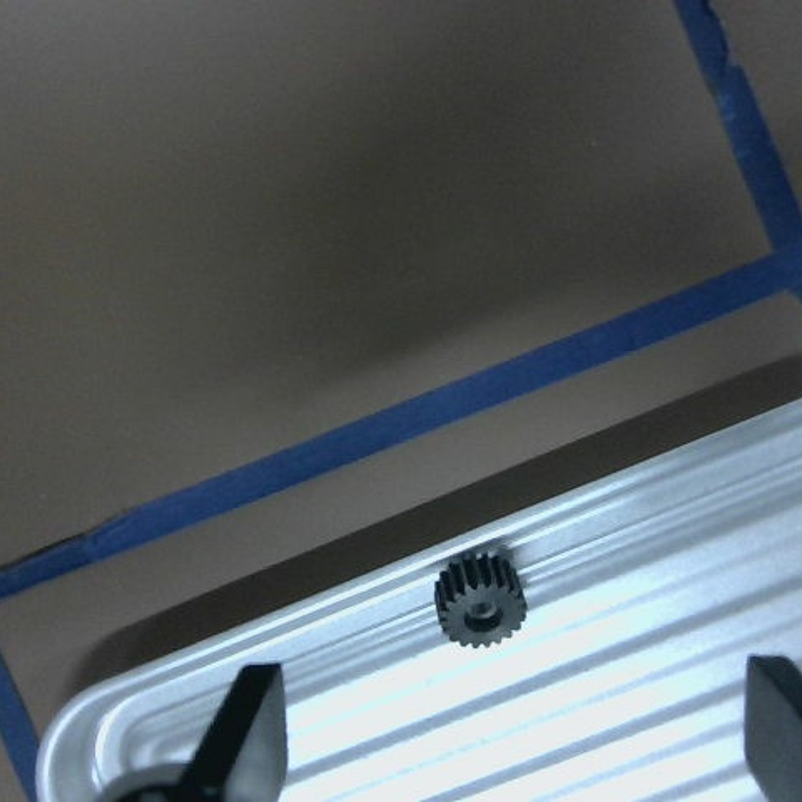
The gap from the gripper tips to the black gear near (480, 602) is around 2.9 centimeters.
